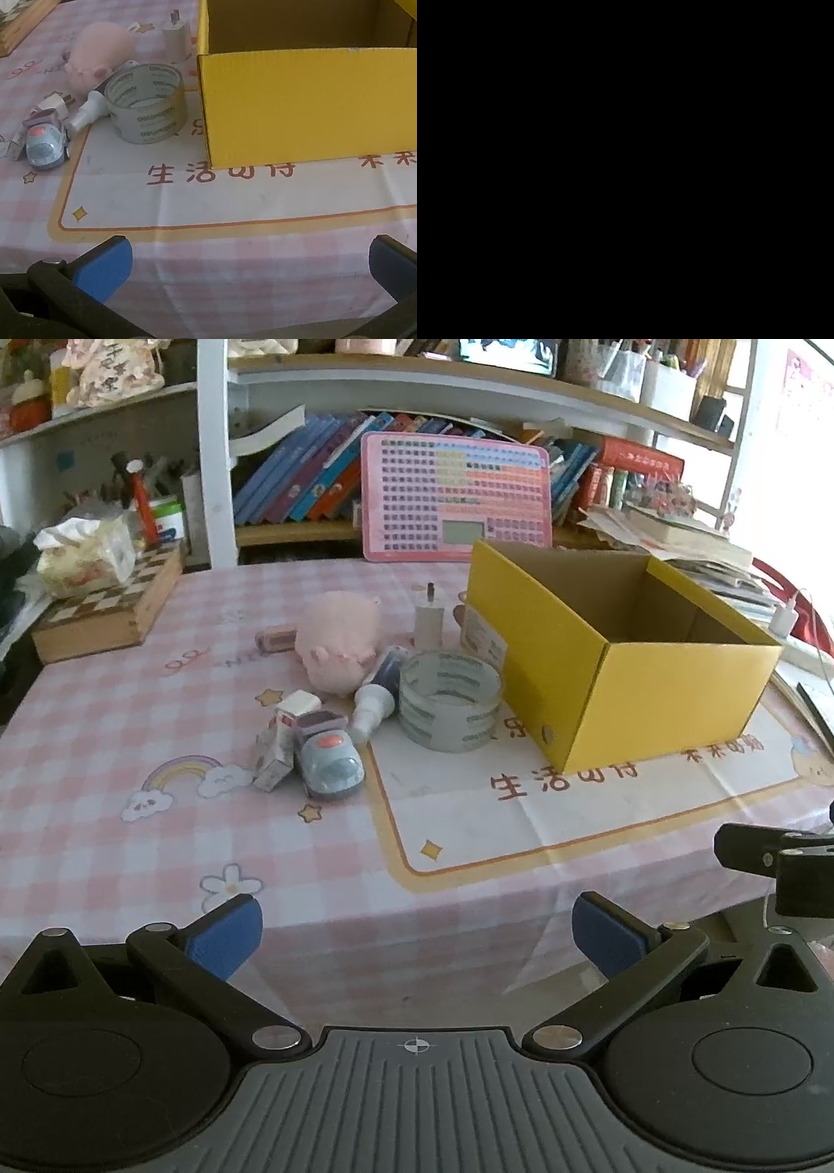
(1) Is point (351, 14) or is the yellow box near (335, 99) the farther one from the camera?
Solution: Point (351, 14)
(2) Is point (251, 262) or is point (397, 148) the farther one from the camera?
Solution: Point (397, 148)
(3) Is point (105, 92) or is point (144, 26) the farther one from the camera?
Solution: Point (144, 26)
